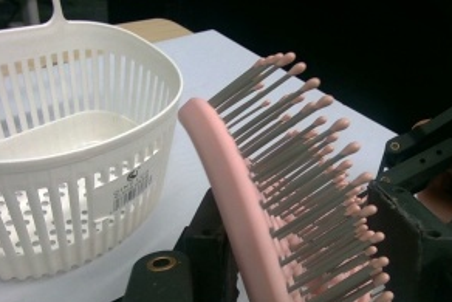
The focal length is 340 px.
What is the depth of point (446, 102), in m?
1.12
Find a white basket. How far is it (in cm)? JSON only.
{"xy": [64, 89], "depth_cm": 24.5}
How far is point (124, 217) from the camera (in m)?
0.21
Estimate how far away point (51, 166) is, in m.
0.14
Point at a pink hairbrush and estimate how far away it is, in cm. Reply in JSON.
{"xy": [280, 206], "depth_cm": 7.7}
